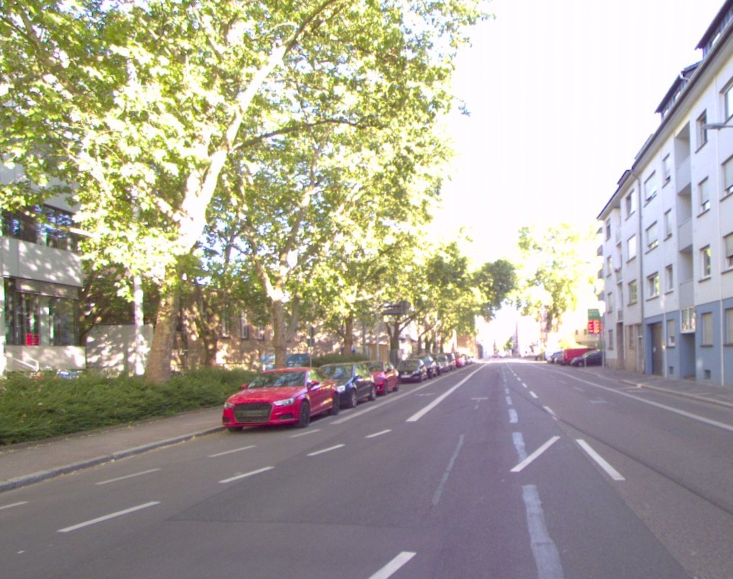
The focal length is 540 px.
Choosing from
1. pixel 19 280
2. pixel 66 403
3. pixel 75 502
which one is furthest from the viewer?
pixel 19 280

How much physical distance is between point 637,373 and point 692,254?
942 centimetres

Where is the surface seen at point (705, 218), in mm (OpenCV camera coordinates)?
(14031, -3071, 20241)

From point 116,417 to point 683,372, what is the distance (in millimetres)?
22556

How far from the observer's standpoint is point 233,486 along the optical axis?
25.5 ft

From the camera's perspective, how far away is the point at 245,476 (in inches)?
328

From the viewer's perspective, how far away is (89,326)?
42.2 m

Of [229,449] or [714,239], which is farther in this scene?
[714,239]

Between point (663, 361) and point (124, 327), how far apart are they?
116ft

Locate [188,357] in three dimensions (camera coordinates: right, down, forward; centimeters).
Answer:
(-1287, 553, 4576)

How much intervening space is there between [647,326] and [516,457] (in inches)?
994

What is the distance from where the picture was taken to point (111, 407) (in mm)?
13975

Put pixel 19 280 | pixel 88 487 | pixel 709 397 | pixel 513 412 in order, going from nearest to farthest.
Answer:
pixel 88 487 < pixel 513 412 < pixel 709 397 < pixel 19 280

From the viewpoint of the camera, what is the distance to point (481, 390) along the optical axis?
2277cm

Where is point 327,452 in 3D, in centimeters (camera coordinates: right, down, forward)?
(-59, 296, 988)

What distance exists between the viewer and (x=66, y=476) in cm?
929

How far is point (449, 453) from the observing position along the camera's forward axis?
8.78 metres

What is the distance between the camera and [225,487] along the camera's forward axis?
7733 mm

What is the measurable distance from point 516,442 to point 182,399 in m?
10.0

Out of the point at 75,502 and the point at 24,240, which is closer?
the point at 75,502

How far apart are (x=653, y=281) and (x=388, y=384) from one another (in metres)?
17.5

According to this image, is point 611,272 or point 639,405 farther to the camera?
point 611,272

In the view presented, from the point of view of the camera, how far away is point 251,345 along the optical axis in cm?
5604
